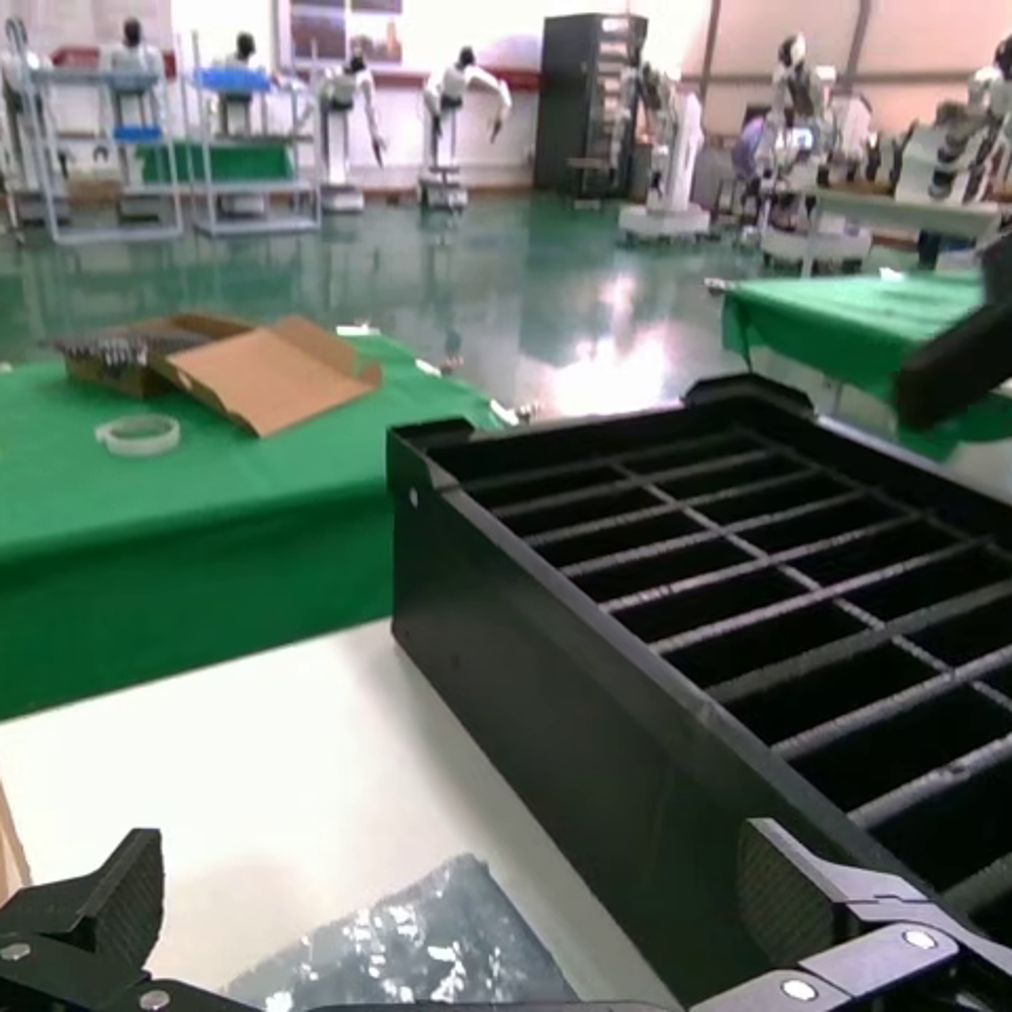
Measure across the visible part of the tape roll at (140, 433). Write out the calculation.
True span ≈ 9.6 cm
Edge pixels: (95, 436), (180, 436)
Span in the image = 180 - 95 = 85 px
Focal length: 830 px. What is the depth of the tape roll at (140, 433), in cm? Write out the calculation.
Distance = focal length × true span / span in the image = 830 × 9.6 / 85 = 93.7 cm
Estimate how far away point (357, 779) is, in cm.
48.4
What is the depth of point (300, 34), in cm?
689.9
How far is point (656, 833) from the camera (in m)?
0.360
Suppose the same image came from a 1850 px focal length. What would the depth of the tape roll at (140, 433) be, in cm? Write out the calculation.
Distance = focal length × true span / span in the image = 1850 × 9.6 / 85 = 208.9 cm
